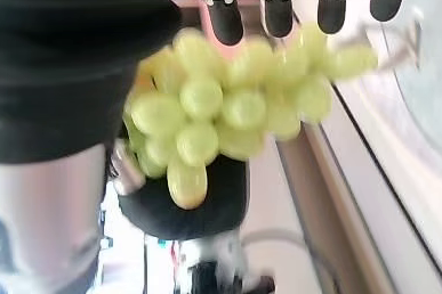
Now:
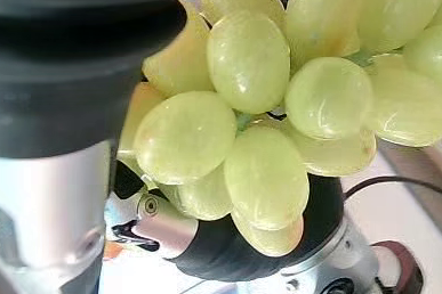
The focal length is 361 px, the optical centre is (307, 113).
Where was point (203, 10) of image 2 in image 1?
hidden
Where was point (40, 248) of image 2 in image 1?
on the gripper
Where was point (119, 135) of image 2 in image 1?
on the gripper
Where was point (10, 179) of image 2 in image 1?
on the gripper
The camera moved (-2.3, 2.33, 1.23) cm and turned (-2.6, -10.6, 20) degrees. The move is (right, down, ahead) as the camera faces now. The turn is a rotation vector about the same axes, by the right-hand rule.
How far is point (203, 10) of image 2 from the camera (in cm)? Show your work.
In image 1: hidden, so can't triangulate
Depth by eye: about 11.0 cm
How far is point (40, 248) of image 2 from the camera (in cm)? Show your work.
In image 1: it moves with the camera, so can't triangulate
Depth by eye: about 6.8 cm
